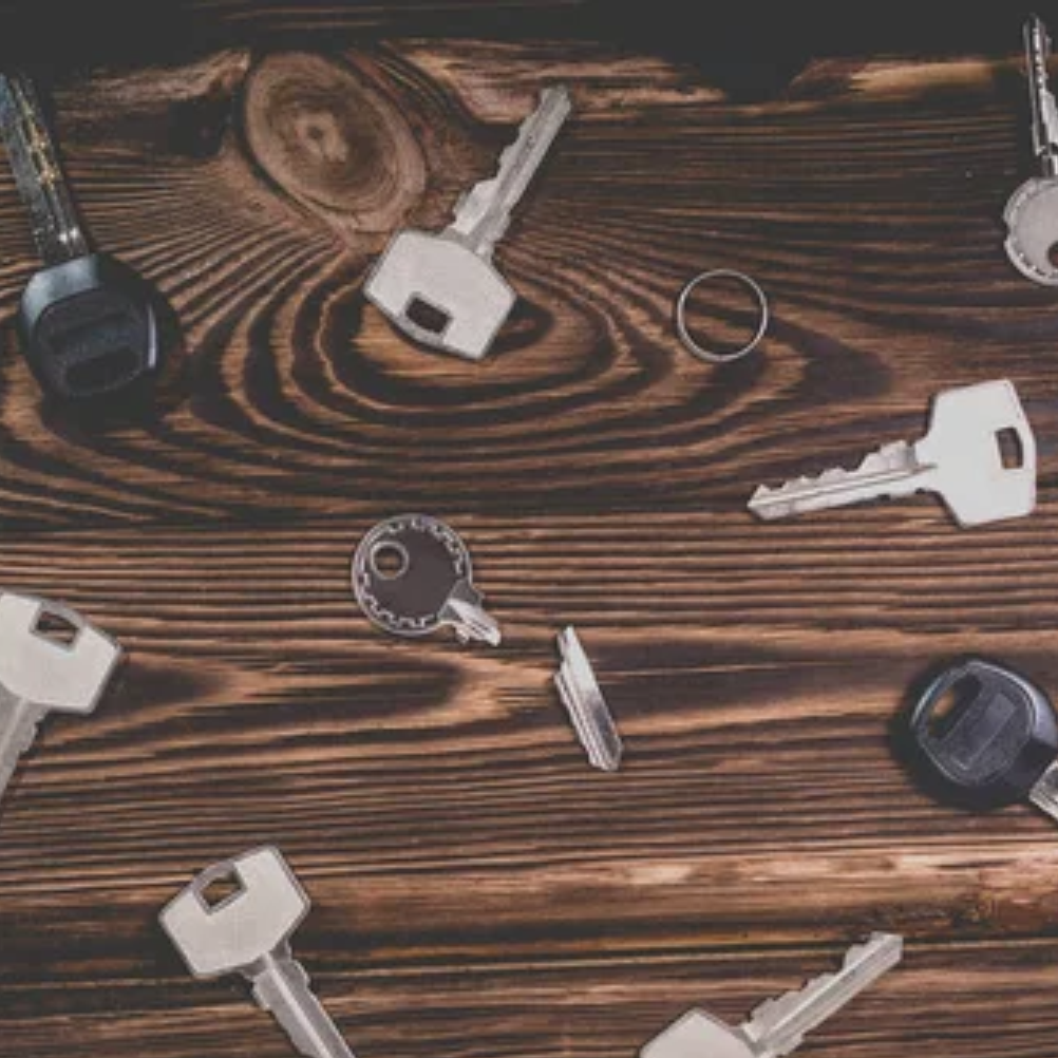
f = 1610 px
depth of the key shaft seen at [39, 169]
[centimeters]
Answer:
Around 35.9 cm
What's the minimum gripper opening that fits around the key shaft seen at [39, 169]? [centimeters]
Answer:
Around 1.0 cm
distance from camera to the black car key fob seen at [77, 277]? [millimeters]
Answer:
Around 355 mm
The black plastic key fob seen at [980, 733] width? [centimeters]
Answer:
Around 3.4 cm
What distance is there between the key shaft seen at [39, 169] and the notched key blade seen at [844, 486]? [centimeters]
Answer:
Around 19.3 cm
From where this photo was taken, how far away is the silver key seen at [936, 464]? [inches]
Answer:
Around 14.1 in
